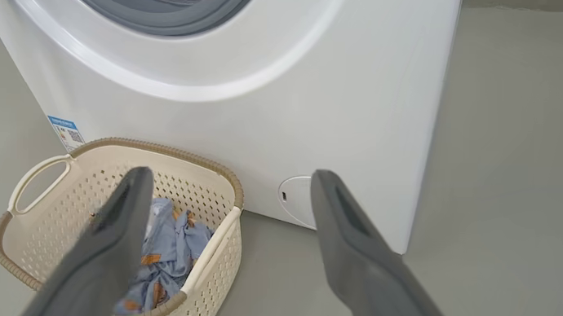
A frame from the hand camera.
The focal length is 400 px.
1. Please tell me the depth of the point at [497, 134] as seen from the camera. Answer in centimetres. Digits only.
69.0
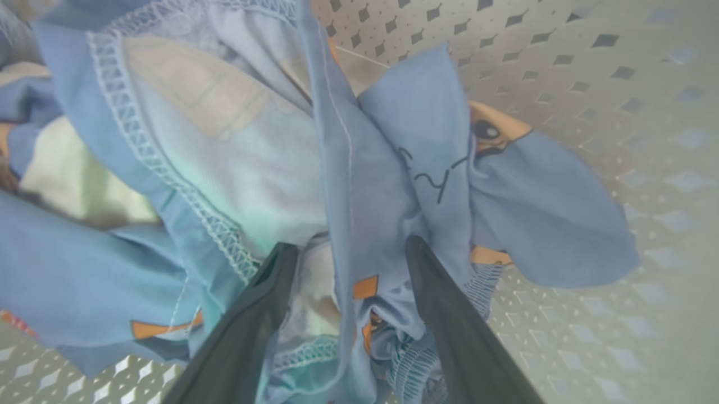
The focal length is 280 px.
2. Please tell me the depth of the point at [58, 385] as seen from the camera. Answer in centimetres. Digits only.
12.9
